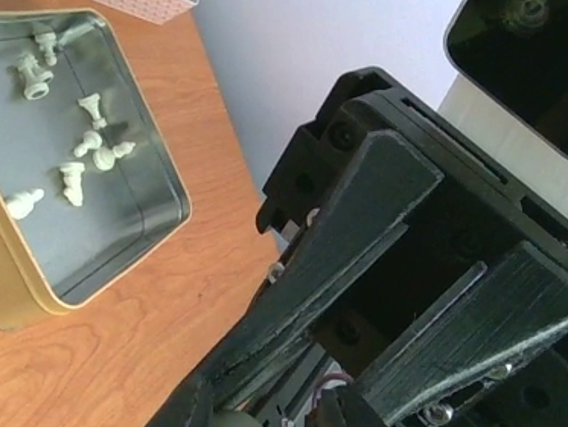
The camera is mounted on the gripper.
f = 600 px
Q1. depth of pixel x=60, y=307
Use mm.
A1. 332 mm.

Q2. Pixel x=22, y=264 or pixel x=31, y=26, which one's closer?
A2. Pixel x=22, y=264.

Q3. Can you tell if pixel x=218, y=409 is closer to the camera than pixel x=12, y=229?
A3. Yes.

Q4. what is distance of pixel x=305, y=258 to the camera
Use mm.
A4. 116 mm.

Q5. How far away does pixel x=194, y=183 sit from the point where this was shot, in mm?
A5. 612 mm.

